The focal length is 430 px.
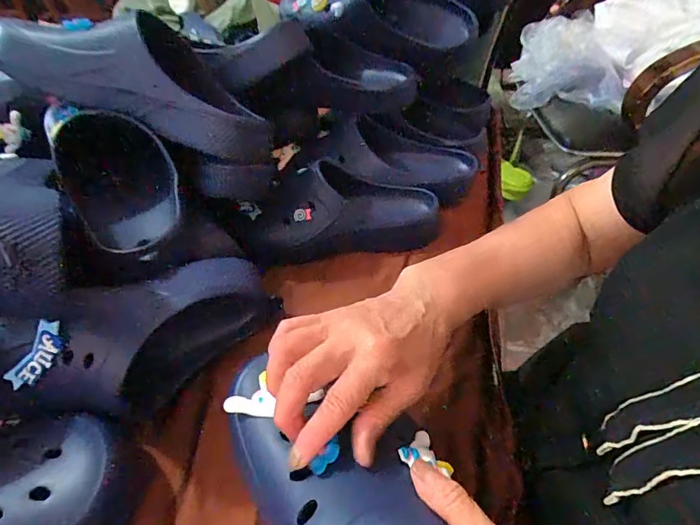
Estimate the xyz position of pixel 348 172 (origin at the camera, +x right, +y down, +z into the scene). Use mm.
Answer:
(-1, -110, 531)

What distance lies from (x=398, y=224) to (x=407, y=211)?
25 millimetres

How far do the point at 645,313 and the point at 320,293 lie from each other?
29.8 cm

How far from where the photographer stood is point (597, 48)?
0.96 m

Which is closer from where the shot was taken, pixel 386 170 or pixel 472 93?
pixel 386 170

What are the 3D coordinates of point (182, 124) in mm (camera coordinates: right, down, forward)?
(-158, -130, 410)

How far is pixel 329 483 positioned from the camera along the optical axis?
24.5cm

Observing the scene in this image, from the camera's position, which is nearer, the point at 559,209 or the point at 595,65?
the point at 559,209

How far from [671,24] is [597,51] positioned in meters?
0.14

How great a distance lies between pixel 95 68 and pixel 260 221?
209mm

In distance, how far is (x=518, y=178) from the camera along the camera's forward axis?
143.8 cm

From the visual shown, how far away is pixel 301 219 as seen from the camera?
0.48m

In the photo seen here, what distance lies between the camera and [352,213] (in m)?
0.48

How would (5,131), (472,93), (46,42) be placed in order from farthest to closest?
(472,93) > (5,131) > (46,42)

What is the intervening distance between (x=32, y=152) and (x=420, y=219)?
49.1 cm

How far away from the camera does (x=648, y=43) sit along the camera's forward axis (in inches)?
37.52

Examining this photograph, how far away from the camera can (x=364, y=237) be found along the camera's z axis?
49.2 cm

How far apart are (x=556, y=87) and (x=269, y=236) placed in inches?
37.68

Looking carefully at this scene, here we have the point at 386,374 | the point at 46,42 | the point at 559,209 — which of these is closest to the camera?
the point at 386,374

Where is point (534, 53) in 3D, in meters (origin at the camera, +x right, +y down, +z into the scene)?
(0.459, -0.522, 1.081)

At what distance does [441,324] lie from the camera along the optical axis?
0.931ft

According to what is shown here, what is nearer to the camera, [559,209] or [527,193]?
[559,209]

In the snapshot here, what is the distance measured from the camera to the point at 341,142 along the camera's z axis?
61.2cm
